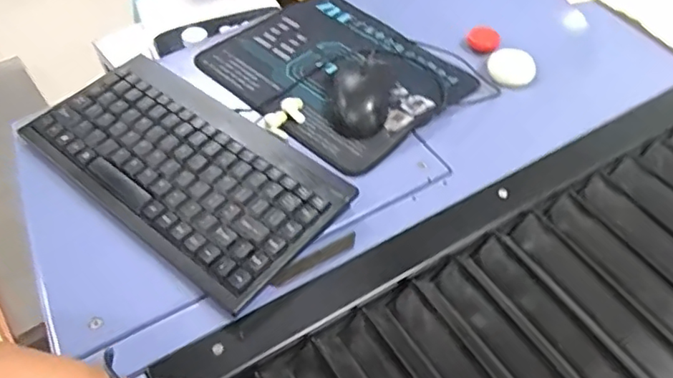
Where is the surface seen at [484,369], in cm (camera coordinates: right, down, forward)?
(11.2, 13.7, 42.5)

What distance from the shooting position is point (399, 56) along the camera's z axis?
637 mm

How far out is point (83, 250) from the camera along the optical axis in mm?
454

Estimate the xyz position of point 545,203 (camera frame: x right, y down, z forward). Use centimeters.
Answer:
(18.8, 1.3, 50.4)

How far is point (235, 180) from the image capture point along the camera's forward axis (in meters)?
0.477

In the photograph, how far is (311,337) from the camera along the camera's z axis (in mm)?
417

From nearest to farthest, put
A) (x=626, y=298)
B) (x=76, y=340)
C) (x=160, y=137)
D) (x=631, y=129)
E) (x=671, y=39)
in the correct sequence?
(x=76, y=340)
(x=626, y=298)
(x=160, y=137)
(x=631, y=129)
(x=671, y=39)

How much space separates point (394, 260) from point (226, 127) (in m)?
0.206

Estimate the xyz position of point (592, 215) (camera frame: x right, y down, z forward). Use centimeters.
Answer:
(23.0, 2.3, 50.2)

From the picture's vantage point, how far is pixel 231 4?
1133mm

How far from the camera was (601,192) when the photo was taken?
51.4cm

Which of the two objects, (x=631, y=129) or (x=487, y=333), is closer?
(x=487, y=333)

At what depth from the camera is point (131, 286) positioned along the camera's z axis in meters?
0.434

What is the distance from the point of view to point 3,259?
3.078 feet

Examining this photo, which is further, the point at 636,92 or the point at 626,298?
the point at 636,92

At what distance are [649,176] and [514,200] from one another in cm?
14.2

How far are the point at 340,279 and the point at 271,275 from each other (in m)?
0.056

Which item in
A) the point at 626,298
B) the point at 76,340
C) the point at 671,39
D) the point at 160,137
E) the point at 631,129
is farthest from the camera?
the point at 671,39

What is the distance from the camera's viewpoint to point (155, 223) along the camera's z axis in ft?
1.497

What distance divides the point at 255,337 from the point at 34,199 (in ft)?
0.788

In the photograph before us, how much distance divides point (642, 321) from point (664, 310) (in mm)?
22

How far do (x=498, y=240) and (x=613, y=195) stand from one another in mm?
128
